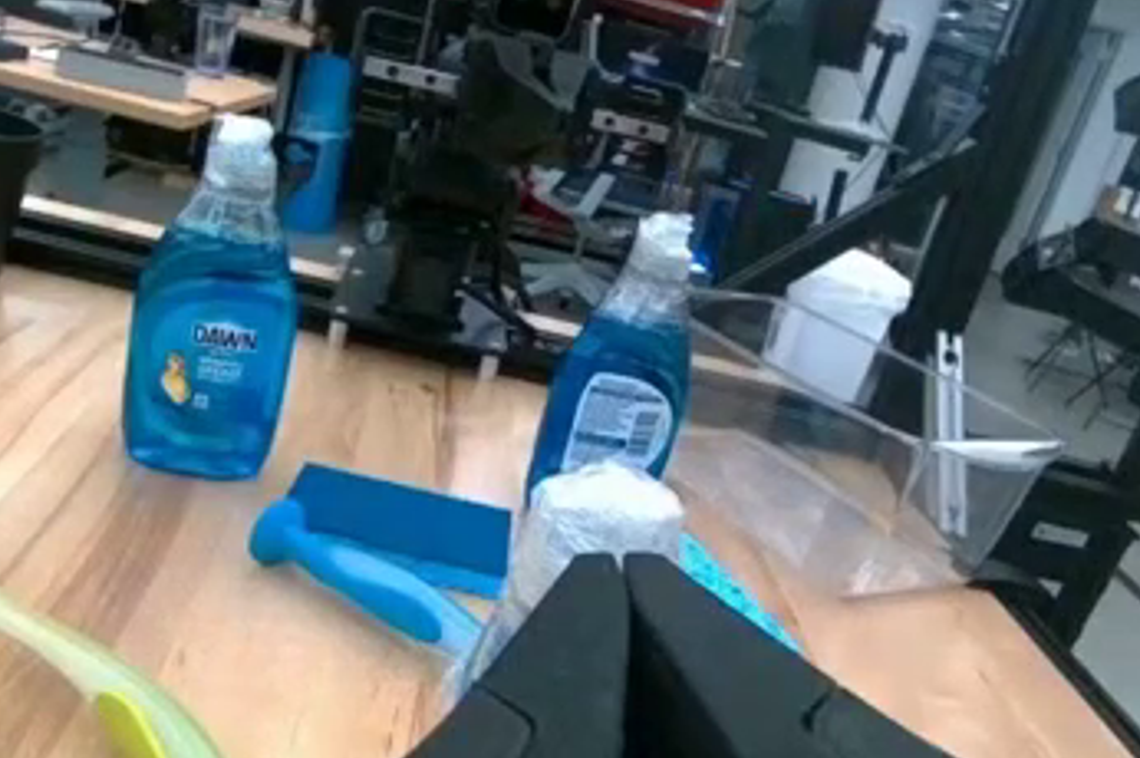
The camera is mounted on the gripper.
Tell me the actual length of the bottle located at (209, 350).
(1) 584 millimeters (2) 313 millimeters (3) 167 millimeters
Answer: 3
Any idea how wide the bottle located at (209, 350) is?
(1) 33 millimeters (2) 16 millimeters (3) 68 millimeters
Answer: 3
